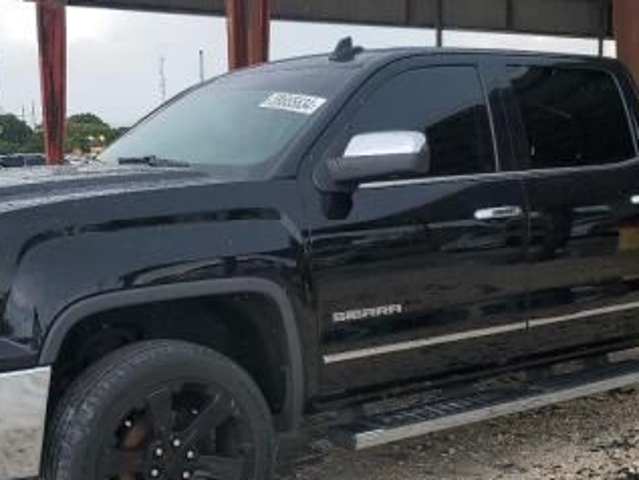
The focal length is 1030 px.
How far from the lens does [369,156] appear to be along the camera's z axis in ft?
12.5

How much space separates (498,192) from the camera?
445 cm

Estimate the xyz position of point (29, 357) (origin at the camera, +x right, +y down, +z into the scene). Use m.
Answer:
(-0.92, 0.37, 3.22)

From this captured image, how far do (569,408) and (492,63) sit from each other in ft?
7.27

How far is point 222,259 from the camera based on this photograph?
3.63 m

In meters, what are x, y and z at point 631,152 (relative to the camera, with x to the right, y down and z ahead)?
(1.54, -0.43, 5.18)

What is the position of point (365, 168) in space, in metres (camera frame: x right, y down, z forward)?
(0.17, -0.26, 3.84)

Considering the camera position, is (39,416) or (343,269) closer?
(39,416)

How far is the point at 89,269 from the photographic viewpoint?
11.0ft

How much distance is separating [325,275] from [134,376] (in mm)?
870

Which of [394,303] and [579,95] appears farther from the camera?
[579,95]

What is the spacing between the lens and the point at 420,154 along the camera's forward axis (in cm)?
385

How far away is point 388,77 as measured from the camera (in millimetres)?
4311

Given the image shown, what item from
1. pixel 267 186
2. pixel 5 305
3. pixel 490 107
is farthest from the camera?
pixel 490 107

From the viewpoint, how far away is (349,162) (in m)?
3.84

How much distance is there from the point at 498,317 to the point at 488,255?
29cm

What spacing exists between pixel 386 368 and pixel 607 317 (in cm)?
140

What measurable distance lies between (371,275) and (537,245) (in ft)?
3.09

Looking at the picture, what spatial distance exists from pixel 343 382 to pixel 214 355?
64 centimetres

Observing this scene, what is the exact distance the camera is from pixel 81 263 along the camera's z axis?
11.0 feet

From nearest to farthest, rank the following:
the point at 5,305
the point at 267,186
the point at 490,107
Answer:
the point at 5,305 < the point at 267,186 < the point at 490,107

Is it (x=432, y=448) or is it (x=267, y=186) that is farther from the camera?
(x=432, y=448)

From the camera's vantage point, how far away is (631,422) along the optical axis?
5.59 m
